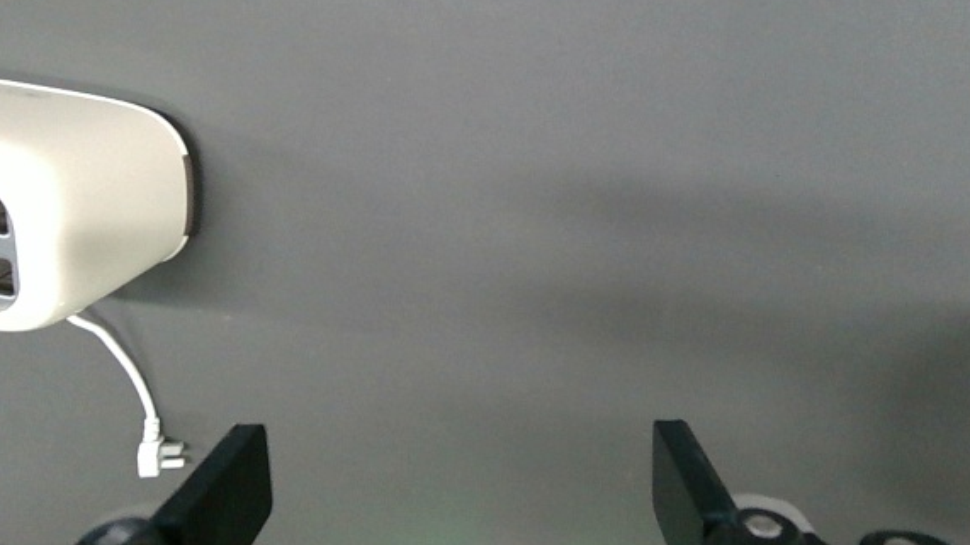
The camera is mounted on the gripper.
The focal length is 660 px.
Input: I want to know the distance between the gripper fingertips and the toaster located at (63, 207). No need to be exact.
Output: 36 centimetres
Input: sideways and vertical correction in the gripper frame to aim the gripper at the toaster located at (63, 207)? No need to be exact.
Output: 26 centimetres left and 5 centimetres up
